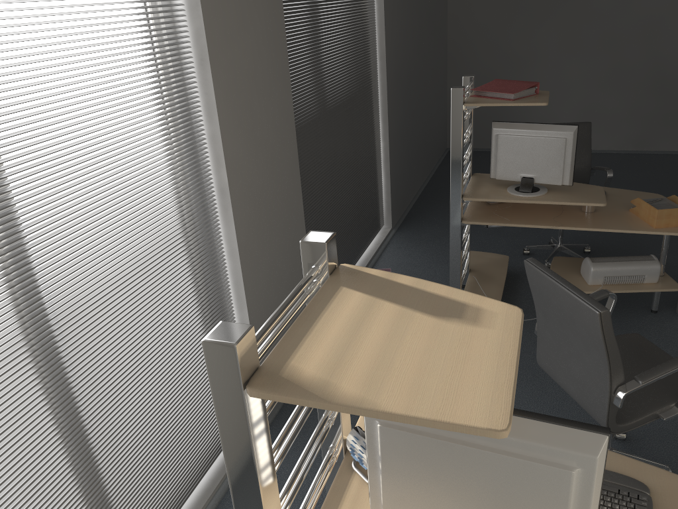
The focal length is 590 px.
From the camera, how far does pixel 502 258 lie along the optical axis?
460 cm

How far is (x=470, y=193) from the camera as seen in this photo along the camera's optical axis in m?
3.76

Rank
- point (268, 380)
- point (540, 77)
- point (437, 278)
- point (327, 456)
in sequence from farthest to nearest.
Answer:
point (540, 77)
point (437, 278)
point (327, 456)
point (268, 380)

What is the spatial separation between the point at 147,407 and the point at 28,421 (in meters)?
0.58

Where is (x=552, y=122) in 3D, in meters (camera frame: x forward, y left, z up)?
(7.65, -2.78, 1.72)

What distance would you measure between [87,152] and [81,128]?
0.26 feet

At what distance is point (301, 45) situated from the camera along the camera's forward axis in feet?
11.4

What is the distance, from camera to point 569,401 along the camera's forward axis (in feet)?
10.5

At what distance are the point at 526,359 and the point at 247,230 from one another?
1.91 meters

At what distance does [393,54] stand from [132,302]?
3.78 metres

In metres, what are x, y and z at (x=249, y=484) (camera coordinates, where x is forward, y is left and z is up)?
(1.19, 0.18, -0.47)

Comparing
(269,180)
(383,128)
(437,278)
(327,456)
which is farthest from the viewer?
(383,128)

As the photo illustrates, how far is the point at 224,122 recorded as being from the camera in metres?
2.59

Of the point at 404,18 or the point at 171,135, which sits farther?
the point at 404,18

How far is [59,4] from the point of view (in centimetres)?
192

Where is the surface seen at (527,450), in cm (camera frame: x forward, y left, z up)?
(119, -38, -40)

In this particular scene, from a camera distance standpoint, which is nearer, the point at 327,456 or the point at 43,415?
the point at 327,456

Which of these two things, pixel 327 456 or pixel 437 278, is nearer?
pixel 327 456

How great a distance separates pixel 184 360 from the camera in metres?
2.54

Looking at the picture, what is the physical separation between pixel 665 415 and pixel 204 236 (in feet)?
6.73

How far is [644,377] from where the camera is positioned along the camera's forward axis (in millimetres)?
2198

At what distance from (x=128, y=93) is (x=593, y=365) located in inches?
79.3

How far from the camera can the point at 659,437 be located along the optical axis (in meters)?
2.92
